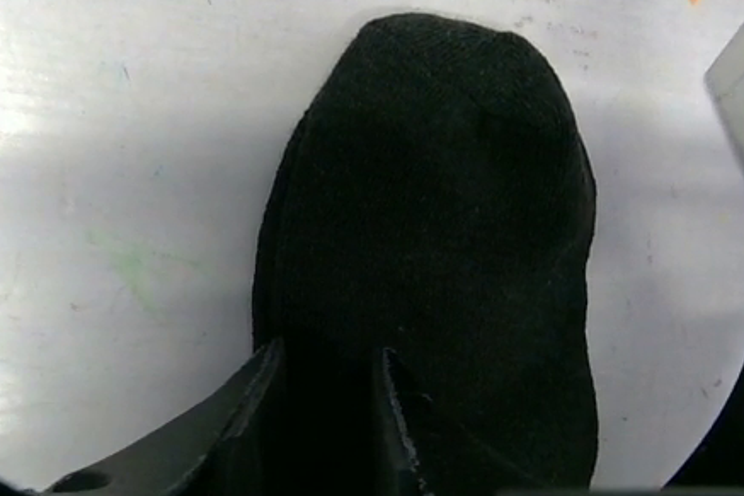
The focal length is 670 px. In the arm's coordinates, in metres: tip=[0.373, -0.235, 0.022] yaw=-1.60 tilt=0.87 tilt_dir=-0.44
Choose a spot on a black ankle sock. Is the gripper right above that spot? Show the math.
Black ankle sock: at (428, 230)
Spot straight below the gripper: (317, 355)
Offset right in the picture ≈ 0.028 m
Offset up in the picture ≈ 0.029 m
Picture right, in the arm's axes = (cos(yaw), sin(yaw)) = (cos(-1.60), sin(-1.60)) = (-0.029, -1.000)
Picture up, in the arm's axes = (-sin(yaw), cos(yaw)) = (1.000, -0.029)
Move = offset right × picture right + offset up × picture up = 0.028 × (-0.029, -1.000) + 0.029 × (1.000, -0.029) = (0.028, -0.029) m
Target = tip + move = (0.373, -0.235) + (0.028, -0.029) = (0.401, -0.264) m
Length of the move = √(0.028² + (-0.029)²) = 0.040 m
Lined up (within 0.02 m)? 0.040 ≥ 0.02, so no
